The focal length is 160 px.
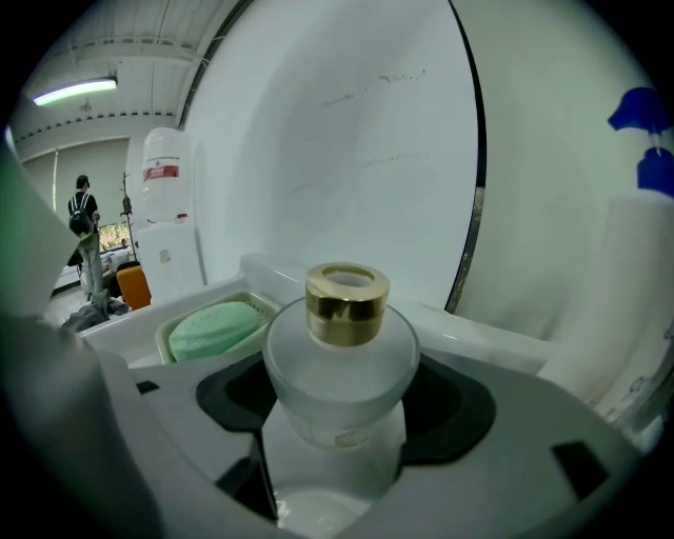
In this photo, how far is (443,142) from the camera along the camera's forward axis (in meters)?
0.084

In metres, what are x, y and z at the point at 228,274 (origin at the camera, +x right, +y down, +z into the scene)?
(-0.340, 0.015, 0.429)

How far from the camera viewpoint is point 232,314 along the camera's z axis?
0.134 meters

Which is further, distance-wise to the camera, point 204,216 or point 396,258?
point 204,216

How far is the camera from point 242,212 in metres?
0.282

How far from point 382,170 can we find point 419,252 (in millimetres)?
74

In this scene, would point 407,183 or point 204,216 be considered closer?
point 407,183

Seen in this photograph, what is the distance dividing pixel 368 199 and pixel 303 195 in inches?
3.28

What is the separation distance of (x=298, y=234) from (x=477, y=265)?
0.275 meters

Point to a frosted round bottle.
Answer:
[340, 358]

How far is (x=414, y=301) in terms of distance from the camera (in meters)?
0.126

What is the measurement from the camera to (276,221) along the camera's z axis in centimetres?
21.6

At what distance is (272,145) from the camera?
0.628ft

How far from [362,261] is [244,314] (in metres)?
0.126

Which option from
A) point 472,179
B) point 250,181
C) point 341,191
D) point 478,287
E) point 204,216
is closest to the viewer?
point 472,179

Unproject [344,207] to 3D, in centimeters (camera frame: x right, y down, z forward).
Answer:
(0.6, -5.9, 14.6)

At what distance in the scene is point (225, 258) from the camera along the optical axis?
1.352 feet

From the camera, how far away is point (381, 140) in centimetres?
11.0
